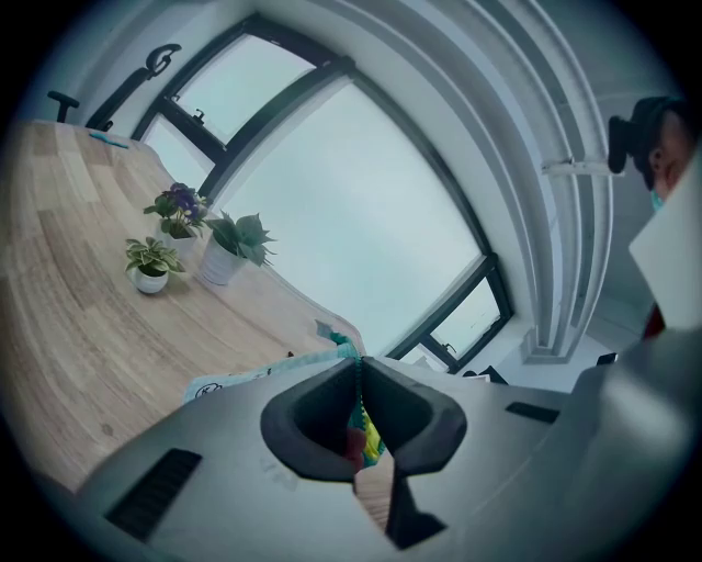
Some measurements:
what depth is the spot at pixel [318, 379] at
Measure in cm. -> 7.6 centimetres
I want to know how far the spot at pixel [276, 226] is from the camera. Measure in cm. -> 86.7 centimetres
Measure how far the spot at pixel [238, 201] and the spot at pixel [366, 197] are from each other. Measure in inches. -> 29.2 inches
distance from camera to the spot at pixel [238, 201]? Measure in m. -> 0.778 metres
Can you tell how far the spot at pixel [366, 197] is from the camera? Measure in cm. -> 89.2 centimetres
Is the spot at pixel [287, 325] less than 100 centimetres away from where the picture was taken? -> yes
